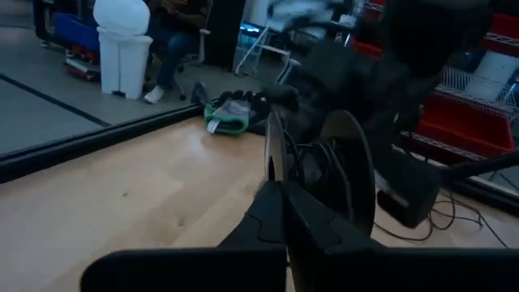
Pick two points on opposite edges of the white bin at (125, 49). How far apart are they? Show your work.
Actual size ≈ 39.6 cm
Opposite edges: (101, 60), (145, 68)
Apparent size = √((145 - 101)² + (68 - 60)²) = 45 px
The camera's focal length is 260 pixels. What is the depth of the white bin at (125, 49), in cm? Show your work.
Distance = focal length · actual size / apparent size = 260 · 39.6 / 45 = 228.8 cm
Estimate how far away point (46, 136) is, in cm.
165.2
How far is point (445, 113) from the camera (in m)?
1.70
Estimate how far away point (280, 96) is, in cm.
26.0
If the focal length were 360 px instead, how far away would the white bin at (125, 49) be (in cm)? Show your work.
Distance = focal length · actual size / apparent size = 360 · 39.6 / 45 = 316.8 cm
